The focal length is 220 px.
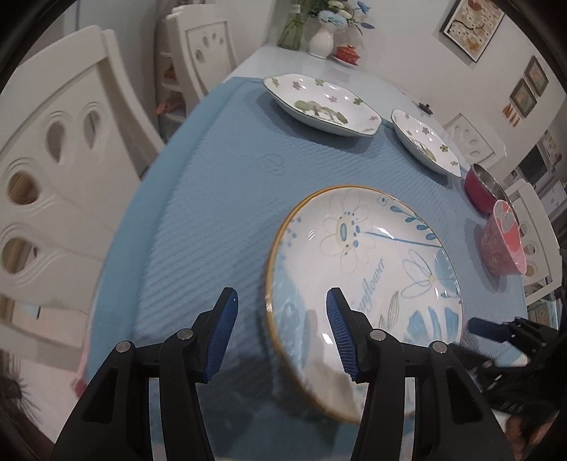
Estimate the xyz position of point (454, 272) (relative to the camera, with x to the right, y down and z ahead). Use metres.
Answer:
(0.164, 0.035, 0.156)

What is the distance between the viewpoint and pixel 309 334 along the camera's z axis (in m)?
0.12

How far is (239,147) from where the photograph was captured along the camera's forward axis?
0.21 m

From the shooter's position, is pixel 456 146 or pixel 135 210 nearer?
pixel 135 210

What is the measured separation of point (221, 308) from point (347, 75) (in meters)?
0.77

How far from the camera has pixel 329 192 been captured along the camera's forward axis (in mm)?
149

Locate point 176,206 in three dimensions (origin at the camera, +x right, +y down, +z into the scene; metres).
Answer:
(-0.085, -0.024, 0.161)

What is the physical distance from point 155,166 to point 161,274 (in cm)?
10.8

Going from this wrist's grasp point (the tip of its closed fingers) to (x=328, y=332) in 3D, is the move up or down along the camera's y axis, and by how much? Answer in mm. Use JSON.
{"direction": "down", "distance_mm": 26}

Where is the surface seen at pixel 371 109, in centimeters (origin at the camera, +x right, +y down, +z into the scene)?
(15.3, -21.3, 29.9)

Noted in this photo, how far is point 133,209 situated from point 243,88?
0.863 ft

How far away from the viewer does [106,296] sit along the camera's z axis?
0.11 meters

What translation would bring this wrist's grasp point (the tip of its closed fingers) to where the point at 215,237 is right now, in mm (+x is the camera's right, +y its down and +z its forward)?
(-49, -34, 28)

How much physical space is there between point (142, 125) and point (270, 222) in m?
0.26

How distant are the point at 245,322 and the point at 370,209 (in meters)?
0.13

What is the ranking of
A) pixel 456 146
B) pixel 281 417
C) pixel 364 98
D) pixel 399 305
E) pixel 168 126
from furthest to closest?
pixel 168 126 > pixel 456 146 > pixel 364 98 > pixel 399 305 > pixel 281 417

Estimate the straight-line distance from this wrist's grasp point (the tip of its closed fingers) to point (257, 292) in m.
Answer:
0.02

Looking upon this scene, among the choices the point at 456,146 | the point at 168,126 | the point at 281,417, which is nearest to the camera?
the point at 281,417

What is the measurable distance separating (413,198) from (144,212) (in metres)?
0.31

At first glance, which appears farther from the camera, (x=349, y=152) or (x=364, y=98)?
(x=364, y=98)

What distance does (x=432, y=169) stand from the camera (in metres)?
0.30

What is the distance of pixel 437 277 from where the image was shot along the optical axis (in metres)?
0.16

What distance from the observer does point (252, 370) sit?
11.8 centimetres

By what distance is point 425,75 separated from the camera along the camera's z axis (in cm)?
62.5

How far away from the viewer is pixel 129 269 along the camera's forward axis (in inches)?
4.93

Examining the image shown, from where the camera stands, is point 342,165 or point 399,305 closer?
point 399,305

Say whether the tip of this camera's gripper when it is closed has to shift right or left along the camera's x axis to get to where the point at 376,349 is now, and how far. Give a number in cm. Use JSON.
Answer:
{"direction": "right", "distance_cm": 3.6}
